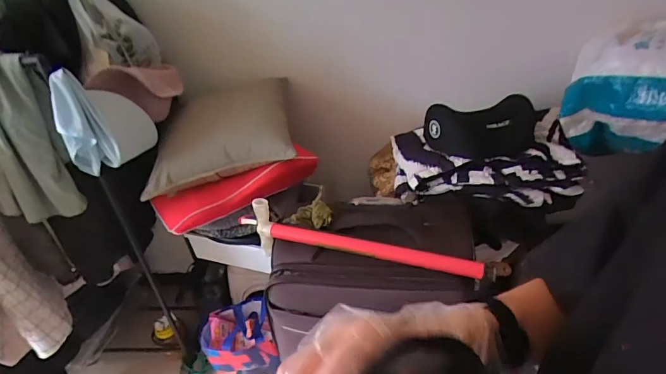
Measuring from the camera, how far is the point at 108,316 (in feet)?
4.629

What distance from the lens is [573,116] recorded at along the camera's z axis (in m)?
0.958

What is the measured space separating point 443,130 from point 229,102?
0.606 m

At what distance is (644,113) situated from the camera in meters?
0.828

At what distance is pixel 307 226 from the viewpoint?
0.931 metres

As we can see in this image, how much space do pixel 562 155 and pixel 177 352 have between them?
4.628 feet

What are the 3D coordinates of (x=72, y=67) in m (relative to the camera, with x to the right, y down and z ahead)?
(-0.612, -0.280, 0.926)

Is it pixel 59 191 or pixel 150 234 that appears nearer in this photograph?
pixel 59 191

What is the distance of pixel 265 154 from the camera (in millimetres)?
988

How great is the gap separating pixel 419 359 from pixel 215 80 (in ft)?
3.193

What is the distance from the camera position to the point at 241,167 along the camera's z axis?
997 millimetres

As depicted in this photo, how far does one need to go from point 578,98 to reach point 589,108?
1.42 inches

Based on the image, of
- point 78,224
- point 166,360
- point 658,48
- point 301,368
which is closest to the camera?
point 301,368

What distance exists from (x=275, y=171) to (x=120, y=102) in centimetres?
38.7

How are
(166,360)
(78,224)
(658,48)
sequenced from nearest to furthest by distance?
(658,48), (78,224), (166,360)

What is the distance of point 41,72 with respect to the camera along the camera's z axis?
791 mm

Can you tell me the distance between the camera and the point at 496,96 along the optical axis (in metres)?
1.055

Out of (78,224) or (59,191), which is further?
(78,224)

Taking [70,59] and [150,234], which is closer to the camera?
[70,59]

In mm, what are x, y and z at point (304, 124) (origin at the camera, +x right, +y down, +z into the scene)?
(-81, -179, 1131)

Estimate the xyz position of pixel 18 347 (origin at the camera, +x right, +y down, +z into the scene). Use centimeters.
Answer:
(-76.7, 39.2, 95.8)

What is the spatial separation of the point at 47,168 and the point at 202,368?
0.846 meters

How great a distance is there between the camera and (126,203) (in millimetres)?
1201
